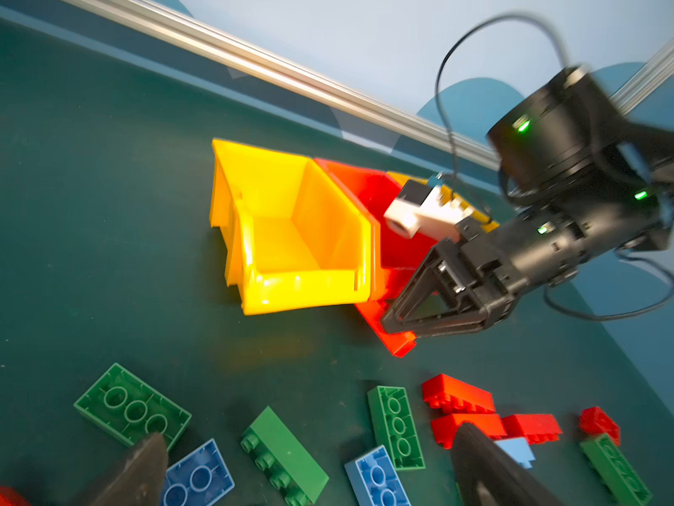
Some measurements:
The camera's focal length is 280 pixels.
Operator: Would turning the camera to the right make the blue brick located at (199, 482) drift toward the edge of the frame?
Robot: yes
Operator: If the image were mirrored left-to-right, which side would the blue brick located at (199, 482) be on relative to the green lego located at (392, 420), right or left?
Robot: right
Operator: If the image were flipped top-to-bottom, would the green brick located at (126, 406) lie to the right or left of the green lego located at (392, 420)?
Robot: left
